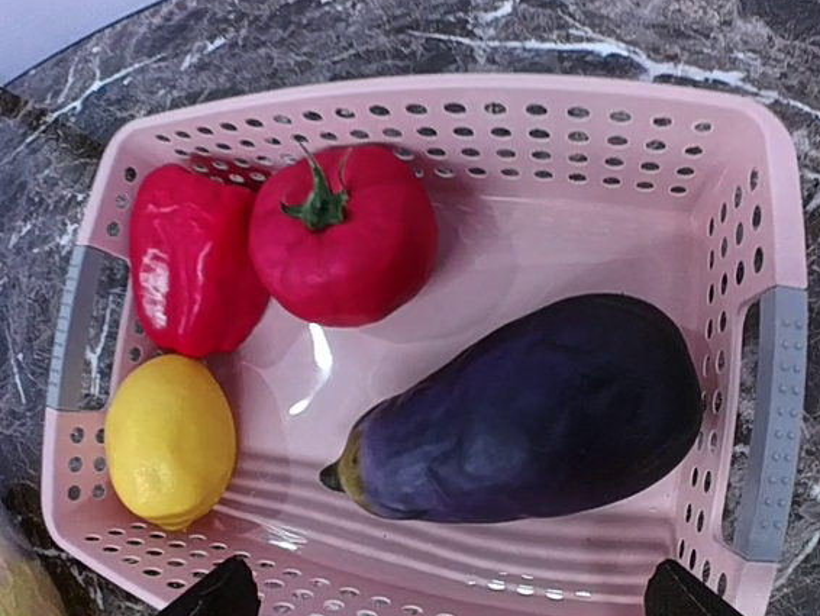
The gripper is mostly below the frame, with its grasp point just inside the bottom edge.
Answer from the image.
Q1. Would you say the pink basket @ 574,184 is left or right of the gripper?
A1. right

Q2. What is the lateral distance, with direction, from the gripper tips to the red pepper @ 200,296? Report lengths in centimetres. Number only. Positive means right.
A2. -11.0

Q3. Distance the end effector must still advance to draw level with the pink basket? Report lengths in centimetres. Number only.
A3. 15.2

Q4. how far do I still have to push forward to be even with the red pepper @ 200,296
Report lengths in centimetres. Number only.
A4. 12.5

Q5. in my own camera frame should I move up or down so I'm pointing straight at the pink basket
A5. up

